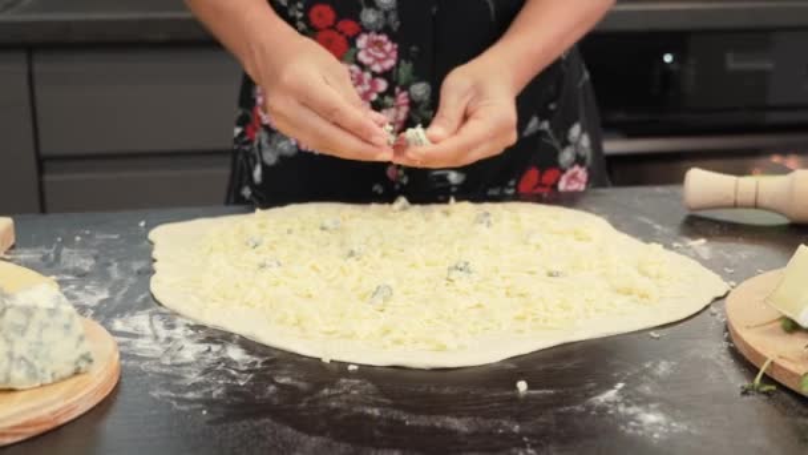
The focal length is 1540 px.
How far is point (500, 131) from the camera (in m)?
1.388
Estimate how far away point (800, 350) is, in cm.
112.6
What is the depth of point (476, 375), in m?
1.125
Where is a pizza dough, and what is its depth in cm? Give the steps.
Location: (420, 280)
Edge pixels: (157, 276), (727, 288)
Apparent span = sqrt((727 - 157)^2 + (288 - 276)^2) = 570 px
Real span: about 47.3 cm
Distance from the camera = focal length * real span / apparent span = 1540 * 47.3 / 570 = 127.8 cm
